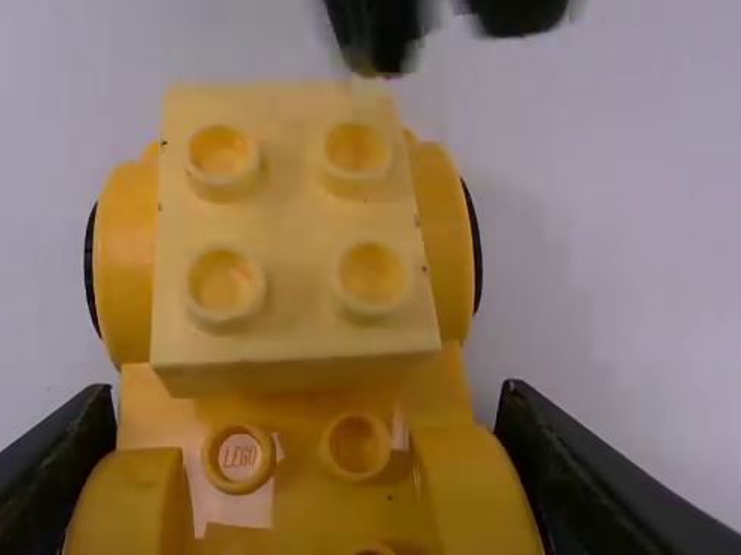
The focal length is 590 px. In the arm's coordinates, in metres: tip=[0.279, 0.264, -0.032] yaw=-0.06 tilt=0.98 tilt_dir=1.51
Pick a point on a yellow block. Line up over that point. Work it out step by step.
Yellow block: pixel (292, 279)
Where the gripper would land: (309, 416)
Gap right in the image ≈ -0.002 m
Gap up in the image ≈ 0.011 m
Image right, in the arm's axes = (cos(yaw), sin(yaw)) = (cos(-0.06), sin(-0.06)) = (0.998, -0.060)
Image up, in the arm's axes = (-sin(yaw), cos(yaw)) = (0.060, 0.998)
Move = gap right × image right + gap up × image up = -0.002 × (0.998, -0.060) + 0.011 × (0.060, 0.998) = (-0.001, 0.011) m
New position = tip + move = (0.279, 0.264) + (-0.001, 0.011) = (0.278, 0.275) m
Length of the move = √((-0.001)² + 0.011²) = 0.011 m
Lined up before the move (within 0.02 m)? 0.011 < 0.02, so yes
